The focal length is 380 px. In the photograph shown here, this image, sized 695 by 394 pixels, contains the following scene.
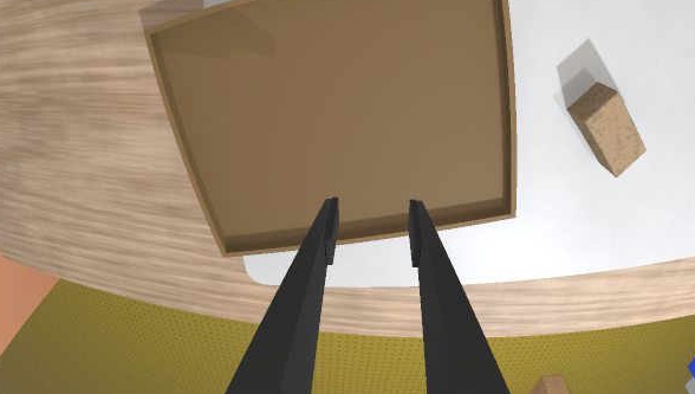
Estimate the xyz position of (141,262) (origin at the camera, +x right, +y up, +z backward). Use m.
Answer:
(-0.208, -0.068, -0.337)

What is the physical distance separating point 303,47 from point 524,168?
184mm

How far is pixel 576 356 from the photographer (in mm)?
1402

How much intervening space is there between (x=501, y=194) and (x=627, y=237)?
158mm

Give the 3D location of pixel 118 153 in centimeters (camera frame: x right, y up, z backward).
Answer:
(-19.5, 3.4, -27.9)

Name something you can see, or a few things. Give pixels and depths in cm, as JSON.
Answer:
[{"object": "tray", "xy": [346, 103], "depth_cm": 24.6}, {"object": "box", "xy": [608, 128], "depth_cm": 21.4}]

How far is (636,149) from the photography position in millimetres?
219

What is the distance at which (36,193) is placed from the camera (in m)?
0.308

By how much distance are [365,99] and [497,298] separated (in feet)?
0.747

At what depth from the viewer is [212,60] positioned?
0.771 ft

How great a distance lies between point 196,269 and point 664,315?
1.855 feet

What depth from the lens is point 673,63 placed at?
209mm

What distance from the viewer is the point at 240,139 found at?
0.263 meters

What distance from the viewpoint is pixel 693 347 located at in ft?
4.784

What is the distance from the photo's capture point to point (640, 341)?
1374mm
